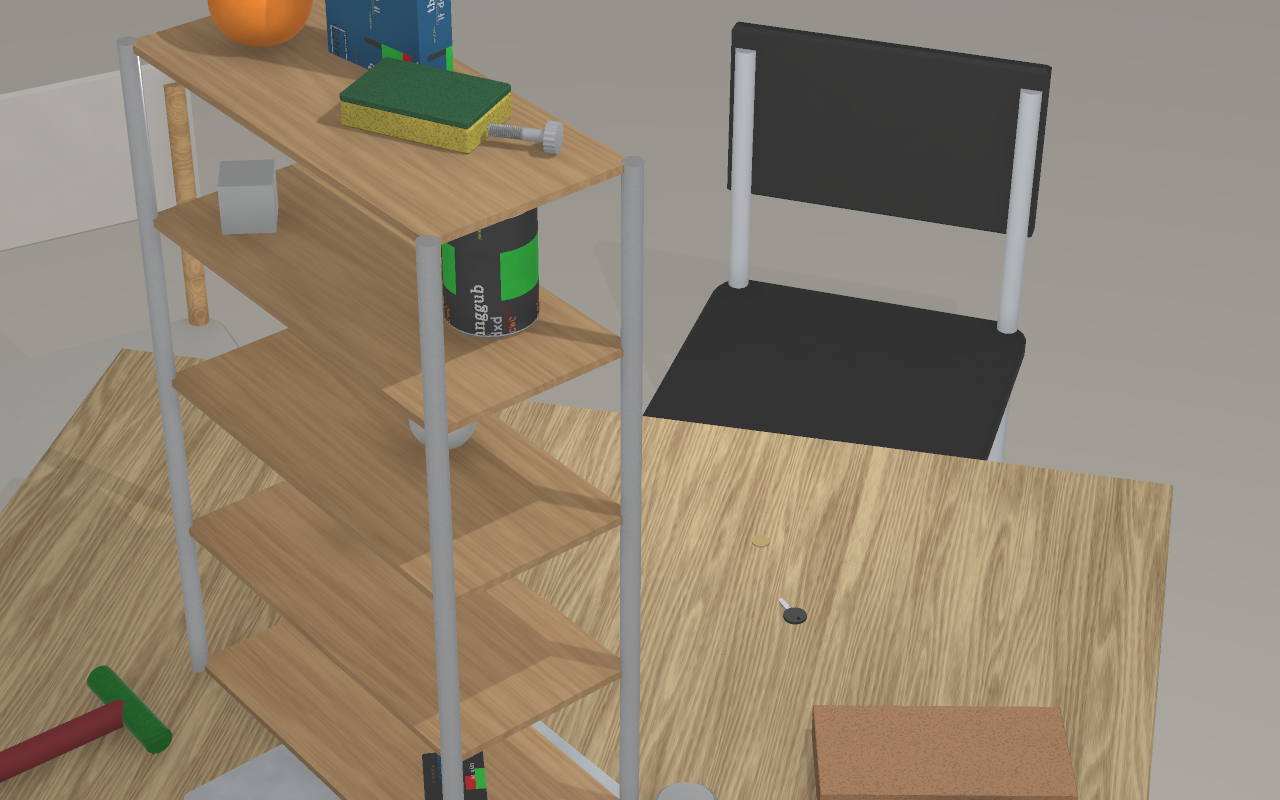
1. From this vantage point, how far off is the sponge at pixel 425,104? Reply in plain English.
Roughly 6.0 feet.
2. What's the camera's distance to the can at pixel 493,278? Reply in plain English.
6.2 feet or so.
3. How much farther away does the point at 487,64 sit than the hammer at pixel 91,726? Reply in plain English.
Approximately 9.5 feet.
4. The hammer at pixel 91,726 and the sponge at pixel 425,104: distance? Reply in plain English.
2.4 feet or so.
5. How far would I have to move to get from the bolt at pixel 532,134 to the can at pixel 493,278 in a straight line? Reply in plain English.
Around 0.4 feet.
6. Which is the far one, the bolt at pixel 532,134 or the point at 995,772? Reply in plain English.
The point at 995,772, by depth.
